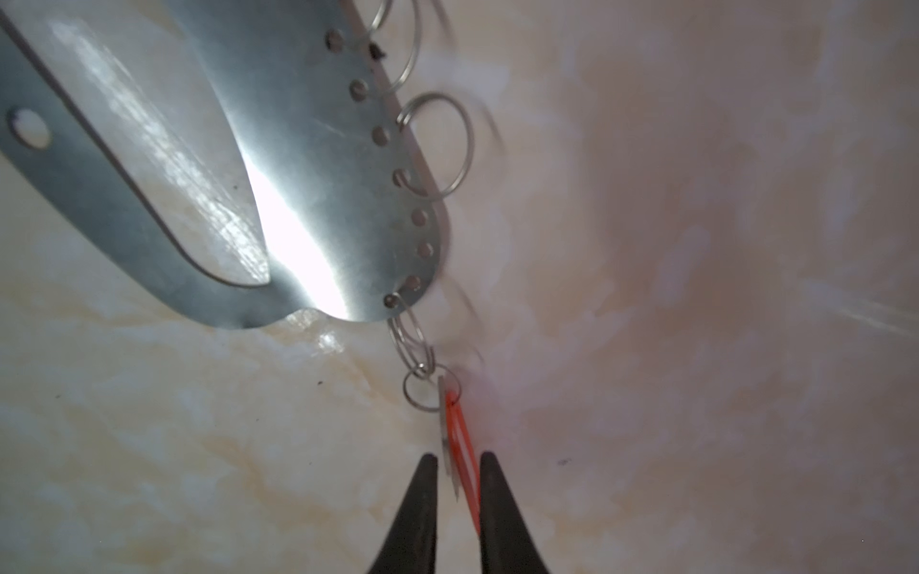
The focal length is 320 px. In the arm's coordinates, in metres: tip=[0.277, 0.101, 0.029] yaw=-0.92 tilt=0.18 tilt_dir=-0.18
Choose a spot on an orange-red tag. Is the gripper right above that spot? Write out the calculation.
Orange-red tag: pixel (457, 433)
Going straight down, the gripper lands at: (446, 422)
Error right in the picture ≈ 0.004 m
Error up in the picture ≈ -0.007 m
Picture right, in the arm's axes = (cos(yaw), sin(yaw)) = (cos(-0.92), sin(-0.92)) = (0.606, -0.796)
Picture up, in the arm's axes = (-sin(yaw), cos(yaw)) = (0.796, 0.606)
Move = error right × picture right + error up × picture up = 0.004 × (0.606, -0.796) + (-0.007) × (0.796, 0.606) = (-0.003, -0.007) m
Target = tip + move = (0.277, 0.101) + (-0.003, -0.007) = (0.274, 0.094) m
Distance to move = √((-0.003)² + (-0.007)²) = 0.008 m
Lined up (within 0.02 m)? 0.008 < 0.02, so yes
